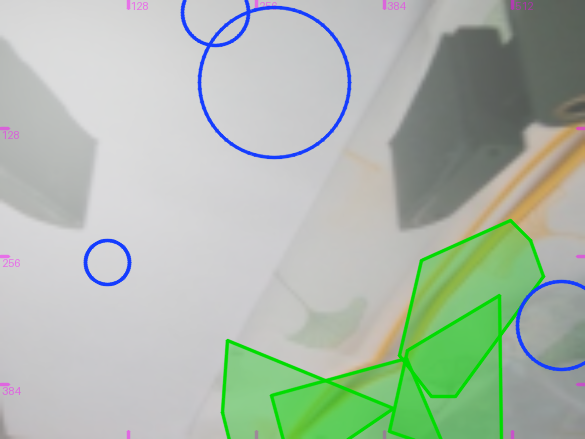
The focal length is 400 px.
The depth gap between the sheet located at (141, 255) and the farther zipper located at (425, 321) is 4.0 cm.
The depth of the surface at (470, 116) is 6.8 cm.
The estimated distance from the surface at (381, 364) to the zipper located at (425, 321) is 5.2 cm.
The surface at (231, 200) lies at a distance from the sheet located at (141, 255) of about 5.9 cm.
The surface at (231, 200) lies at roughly 18.1 cm from the camera.
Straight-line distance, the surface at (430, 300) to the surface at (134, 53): 19.3 cm.
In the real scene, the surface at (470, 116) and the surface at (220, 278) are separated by 16.7 cm, point to point.
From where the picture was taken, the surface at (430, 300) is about 22.9 cm away.
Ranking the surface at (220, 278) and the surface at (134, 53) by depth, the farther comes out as the surface at (220, 278).
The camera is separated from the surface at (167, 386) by 27.9 cm.
